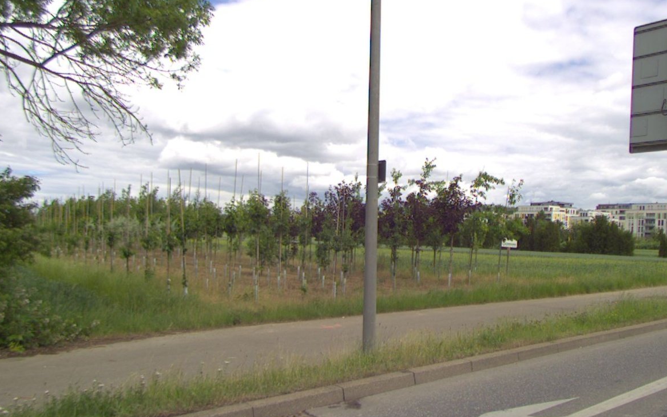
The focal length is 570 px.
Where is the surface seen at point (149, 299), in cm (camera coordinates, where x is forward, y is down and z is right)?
(1528, 237, -495)

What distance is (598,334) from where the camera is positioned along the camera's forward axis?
865 cm

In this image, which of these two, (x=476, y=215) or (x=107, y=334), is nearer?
(x=107, y=334)

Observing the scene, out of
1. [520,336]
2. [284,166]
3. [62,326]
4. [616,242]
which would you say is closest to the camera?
[520,336]

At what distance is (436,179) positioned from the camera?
30.5 m

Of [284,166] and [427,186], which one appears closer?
[284,166]

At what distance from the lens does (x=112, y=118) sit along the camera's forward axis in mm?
11167

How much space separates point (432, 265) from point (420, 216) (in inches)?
459

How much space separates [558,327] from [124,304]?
32.5 feet

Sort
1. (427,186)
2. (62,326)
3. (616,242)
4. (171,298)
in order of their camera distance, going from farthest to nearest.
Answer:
(616,242) → (427,186) → (171,298) → (62,326)

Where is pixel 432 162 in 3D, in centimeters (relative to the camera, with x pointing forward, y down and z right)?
(3049, -237, 535)

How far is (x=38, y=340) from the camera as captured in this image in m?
9.58

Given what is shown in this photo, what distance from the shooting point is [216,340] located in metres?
10.7

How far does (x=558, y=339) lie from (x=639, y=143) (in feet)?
34.8

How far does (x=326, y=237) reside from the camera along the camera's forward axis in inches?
922

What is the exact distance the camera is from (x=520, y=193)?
26522mm

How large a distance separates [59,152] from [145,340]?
11.8 feet

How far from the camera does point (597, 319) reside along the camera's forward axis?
9982 mm

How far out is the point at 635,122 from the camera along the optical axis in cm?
1617

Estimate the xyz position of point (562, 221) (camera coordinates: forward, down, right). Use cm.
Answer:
(7923, 180, 3221)

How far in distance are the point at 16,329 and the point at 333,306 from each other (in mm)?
7806

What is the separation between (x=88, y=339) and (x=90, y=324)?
20.6 inches

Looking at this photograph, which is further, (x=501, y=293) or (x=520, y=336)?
(x=501, y=293)
